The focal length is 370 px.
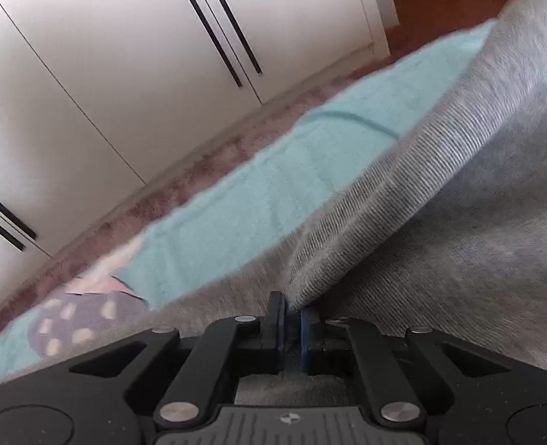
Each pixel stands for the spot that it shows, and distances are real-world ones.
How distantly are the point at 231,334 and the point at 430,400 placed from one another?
49mm

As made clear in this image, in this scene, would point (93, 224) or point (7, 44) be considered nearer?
point (7, 44)

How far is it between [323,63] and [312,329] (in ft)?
3.239

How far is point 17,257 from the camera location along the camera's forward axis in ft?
3.123

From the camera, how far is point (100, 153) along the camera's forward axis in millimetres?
889

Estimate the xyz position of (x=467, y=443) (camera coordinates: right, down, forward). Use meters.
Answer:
(0.029, 0.035, 0.045)

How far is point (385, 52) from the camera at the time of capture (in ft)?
3.305

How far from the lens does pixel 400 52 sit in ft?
3.390

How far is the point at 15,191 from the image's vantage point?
83.8cm

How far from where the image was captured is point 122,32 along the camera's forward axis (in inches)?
28.26

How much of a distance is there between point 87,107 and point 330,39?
651 mm

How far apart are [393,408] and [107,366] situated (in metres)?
0.061

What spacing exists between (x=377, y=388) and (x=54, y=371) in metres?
0.065

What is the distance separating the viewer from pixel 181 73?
0.841 m

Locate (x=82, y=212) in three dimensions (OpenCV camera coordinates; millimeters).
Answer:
(-549, -26, 976)

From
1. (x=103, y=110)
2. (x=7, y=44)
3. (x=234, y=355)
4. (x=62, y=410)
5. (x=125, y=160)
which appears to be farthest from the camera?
(x=125, y=160)

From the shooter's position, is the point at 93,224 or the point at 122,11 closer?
the point at 122,11

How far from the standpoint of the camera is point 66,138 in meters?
0.824

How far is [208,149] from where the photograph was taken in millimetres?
1015

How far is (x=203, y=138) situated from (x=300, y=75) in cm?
31.3

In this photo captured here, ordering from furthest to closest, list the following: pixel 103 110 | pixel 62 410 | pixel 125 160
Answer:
pixel 125 160 > pixel 103 110 > pixel 62 410

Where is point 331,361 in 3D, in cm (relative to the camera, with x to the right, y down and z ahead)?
(1.5, 3.6, 9.2)

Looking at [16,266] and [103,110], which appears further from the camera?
[16,266]
